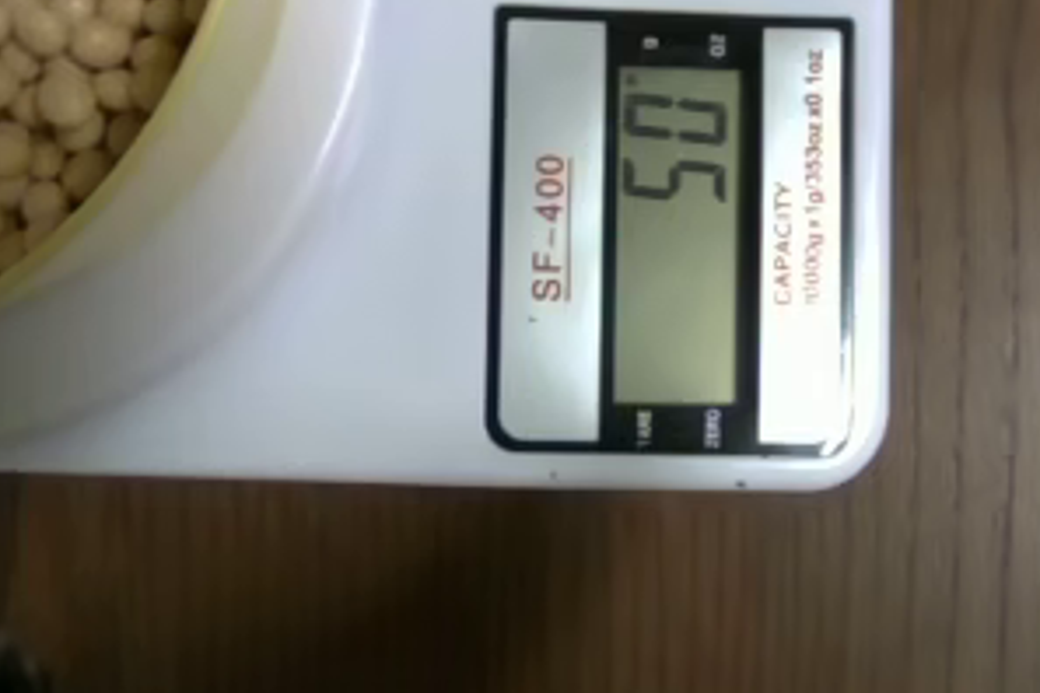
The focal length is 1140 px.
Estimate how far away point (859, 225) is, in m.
0.176
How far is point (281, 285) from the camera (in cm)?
17.4
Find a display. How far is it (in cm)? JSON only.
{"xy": [677, 103], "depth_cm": 17.7}
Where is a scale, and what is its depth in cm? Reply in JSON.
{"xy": [512, 271], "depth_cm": 17.4}
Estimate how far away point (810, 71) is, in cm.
17.8
